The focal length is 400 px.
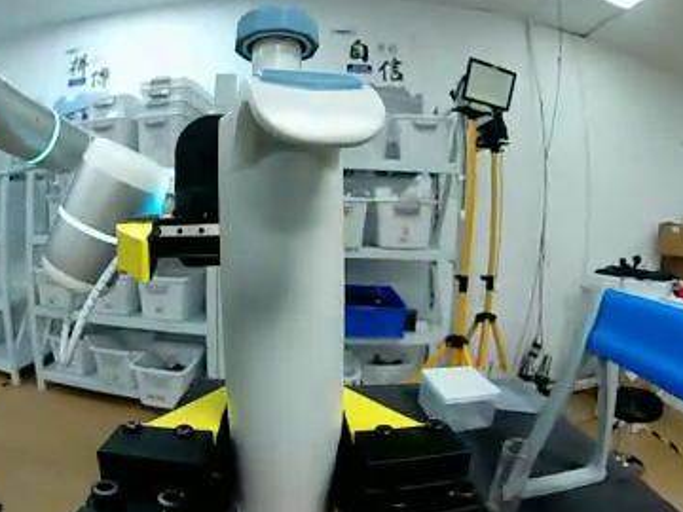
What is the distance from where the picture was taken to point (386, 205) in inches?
71.85

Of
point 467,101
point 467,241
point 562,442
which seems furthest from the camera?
point 467,241

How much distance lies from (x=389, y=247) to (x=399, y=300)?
34.4 cm

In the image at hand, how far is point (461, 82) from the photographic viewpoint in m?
1.601

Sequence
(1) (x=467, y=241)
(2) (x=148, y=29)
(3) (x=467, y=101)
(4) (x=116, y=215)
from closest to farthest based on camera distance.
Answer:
(4) (x=116, y=215) → (3) (x=467, y=101) → (1) (x=467, y=241) → (2) (x=148, y=29)

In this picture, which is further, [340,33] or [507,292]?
[507,292]

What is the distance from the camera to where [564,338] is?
2.591m

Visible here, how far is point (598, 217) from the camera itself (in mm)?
2541

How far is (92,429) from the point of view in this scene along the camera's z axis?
1594mm

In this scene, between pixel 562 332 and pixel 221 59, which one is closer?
pixel 221 59

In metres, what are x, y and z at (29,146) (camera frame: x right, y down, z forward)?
(-0.488, -0.174, 0.474)

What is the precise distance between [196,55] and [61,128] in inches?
82.51

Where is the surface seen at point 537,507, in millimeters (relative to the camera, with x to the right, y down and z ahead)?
(251, 304, 376)

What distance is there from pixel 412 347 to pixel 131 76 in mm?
2545

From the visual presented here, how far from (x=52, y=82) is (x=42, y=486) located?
268.9cm

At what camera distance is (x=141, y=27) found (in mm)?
2213

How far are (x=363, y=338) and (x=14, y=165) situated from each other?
2280mm

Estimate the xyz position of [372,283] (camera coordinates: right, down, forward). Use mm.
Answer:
(193, 167, 2454)

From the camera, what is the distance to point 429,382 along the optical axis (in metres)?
0.645

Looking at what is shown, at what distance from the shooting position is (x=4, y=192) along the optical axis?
5.619ft

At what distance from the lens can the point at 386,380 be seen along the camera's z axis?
6.923ft

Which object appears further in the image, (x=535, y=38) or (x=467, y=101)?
(x=535, y=38)

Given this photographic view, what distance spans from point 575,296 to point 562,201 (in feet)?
2.257
